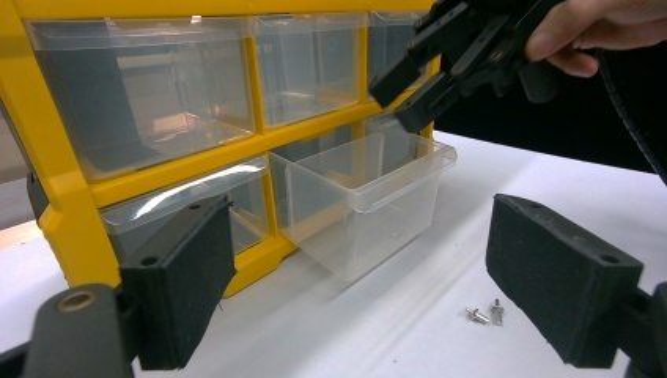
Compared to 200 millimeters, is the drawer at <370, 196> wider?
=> no
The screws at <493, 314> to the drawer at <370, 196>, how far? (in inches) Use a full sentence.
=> The distance from the screws at <493, 314> to the drawer at <370, 196> is 5.4 inches.
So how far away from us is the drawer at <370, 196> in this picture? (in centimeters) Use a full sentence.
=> The drawer at <370, 196> is at a depth of 21.7 centimeters.
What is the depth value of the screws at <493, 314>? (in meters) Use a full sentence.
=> Seen from the camera, the screws at <493, 314> lies at a depth of 0.256 meters.
